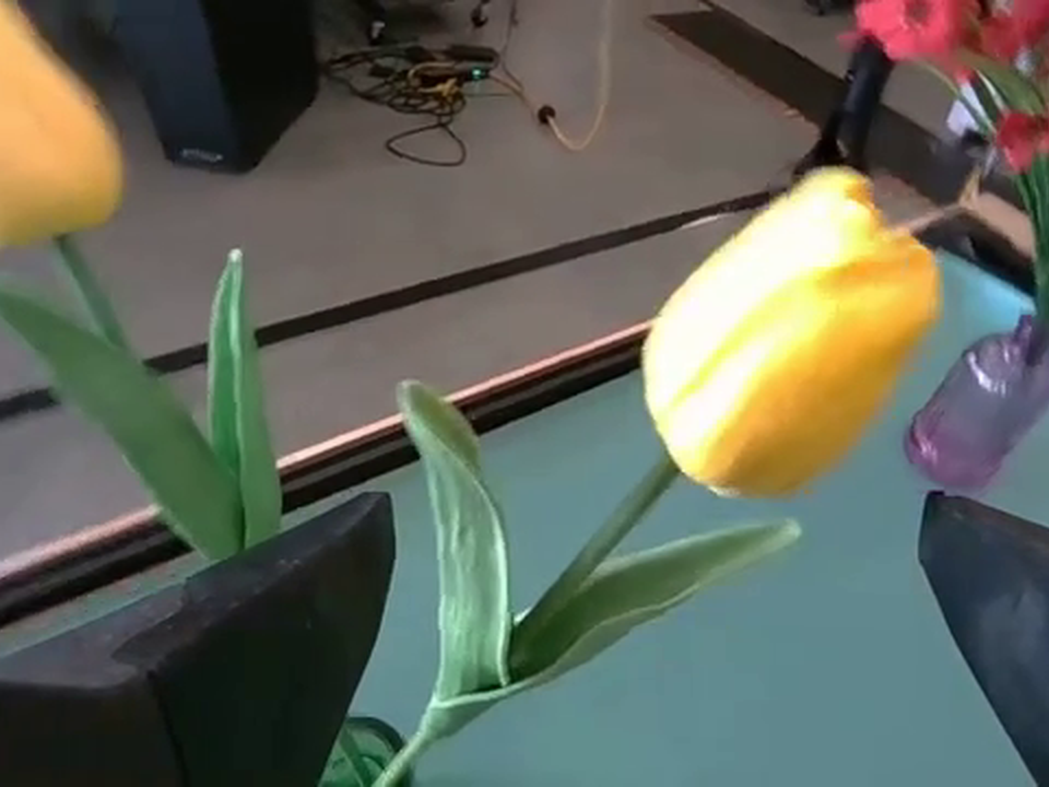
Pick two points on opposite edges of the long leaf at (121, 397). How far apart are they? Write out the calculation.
Actual size ≈ 1.5 cm
Endpoints: (96, 420), (149, 374)
Size in the image = sqrt((149 - 96)^2 + (420 - 374)^2) = 70 px
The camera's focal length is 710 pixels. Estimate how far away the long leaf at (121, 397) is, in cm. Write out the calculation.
Depth = focal length * actual size / size in the image = 710 * 1.5 / 70 = 15.2 cm
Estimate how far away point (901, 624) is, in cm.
41.3
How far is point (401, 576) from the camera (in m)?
0.391
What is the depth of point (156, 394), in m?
0.165
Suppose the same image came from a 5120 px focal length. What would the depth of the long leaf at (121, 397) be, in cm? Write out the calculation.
Depth = focal length * actual size / size in the image = 5120 * 1.5 / 70 = 109.7 cm
